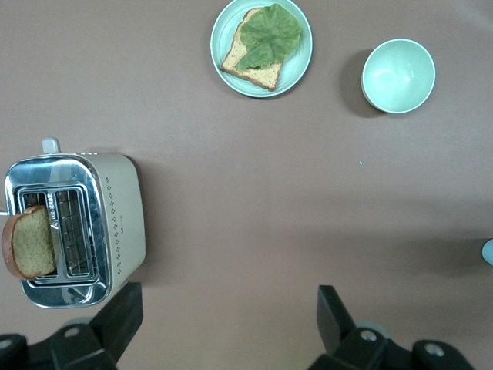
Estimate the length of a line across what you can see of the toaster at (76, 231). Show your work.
Actual size ≈ 24.9 cm
Edges: (67, 153), (86, 305)
Size in the image = √((86 - 67)² + (305 - 153)²) = 153 px
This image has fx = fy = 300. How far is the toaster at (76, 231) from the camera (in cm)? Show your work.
Distance from the camera = focal length · actual size / size in the image = 300 · 24.9 / 153 = 48.8 cm
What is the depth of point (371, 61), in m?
0.564
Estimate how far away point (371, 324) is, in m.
0.655
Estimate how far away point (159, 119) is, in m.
0.618
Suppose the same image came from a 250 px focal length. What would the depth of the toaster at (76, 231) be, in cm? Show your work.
Distance from the camera = focal length · actual size / size in the image = 250 · 24.9 / 153 = 40.7 cm
